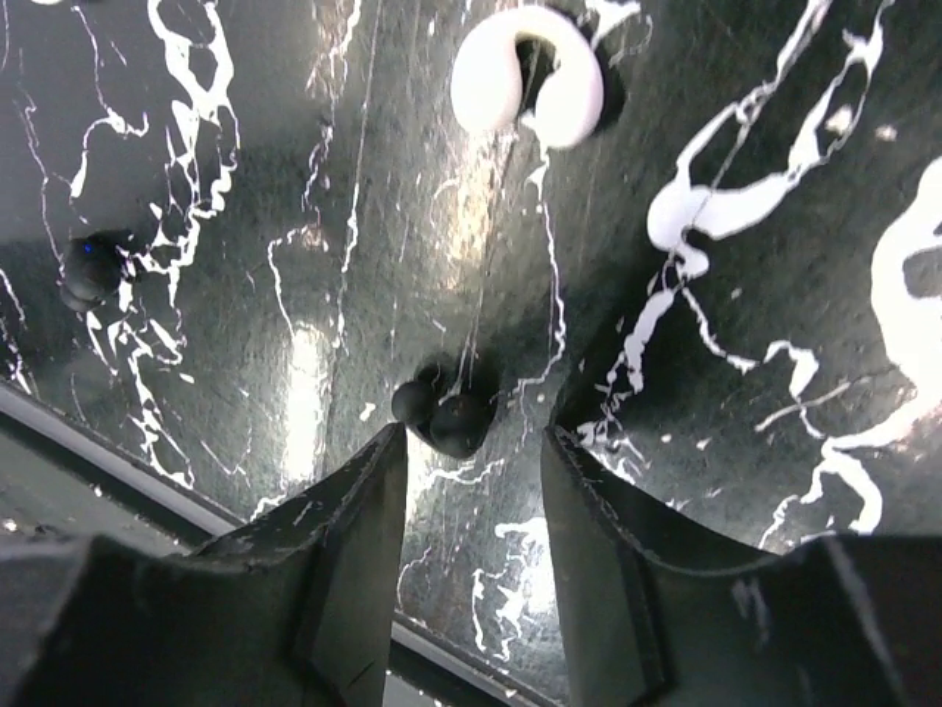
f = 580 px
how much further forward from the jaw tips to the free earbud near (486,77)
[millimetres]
25 mm.
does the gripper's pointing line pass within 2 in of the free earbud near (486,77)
No.
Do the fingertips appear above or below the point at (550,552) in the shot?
Above.
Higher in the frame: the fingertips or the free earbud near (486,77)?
The free earbud near (486,77).
